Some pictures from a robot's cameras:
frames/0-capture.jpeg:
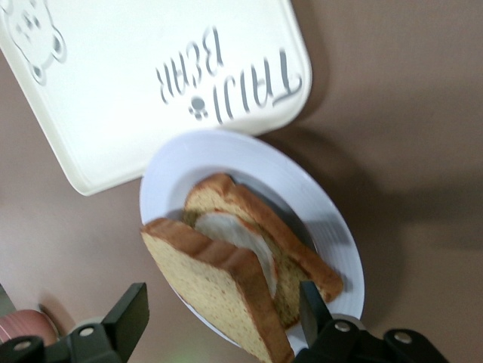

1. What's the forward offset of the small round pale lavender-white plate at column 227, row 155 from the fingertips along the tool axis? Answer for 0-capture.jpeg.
6 cm
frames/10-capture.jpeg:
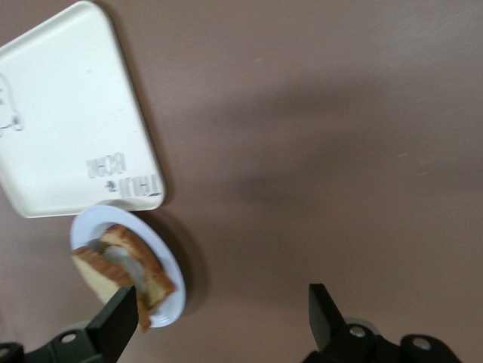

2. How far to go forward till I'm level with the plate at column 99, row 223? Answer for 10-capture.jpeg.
28 cm
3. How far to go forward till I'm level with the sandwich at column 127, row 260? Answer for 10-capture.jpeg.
25 cm
